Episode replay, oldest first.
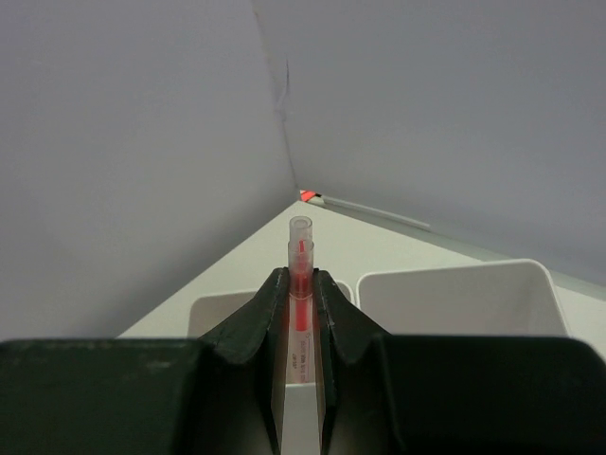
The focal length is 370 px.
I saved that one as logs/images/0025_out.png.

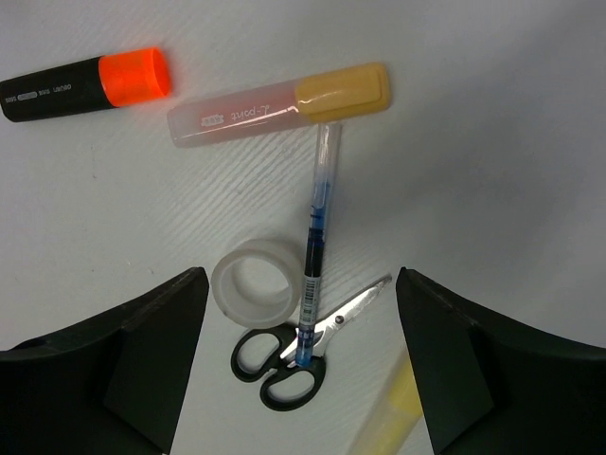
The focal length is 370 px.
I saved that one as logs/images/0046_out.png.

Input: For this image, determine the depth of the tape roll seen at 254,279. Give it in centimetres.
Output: About 22.8cm.
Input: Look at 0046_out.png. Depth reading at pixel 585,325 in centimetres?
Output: About 20.2cm from the camera.
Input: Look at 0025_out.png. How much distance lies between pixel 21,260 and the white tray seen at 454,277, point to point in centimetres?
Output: ~37.0cm
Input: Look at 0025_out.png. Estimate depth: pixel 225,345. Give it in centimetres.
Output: Looks like 7.4cm.
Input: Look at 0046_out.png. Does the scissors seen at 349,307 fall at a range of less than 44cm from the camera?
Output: Yes
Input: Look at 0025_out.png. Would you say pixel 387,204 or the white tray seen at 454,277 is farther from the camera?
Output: Pixel 387,204 is farther.
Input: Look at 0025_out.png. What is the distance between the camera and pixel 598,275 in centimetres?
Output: It's about 33.5cm away.
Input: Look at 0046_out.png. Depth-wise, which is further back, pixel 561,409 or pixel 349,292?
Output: Pixel 349,292 is further away.
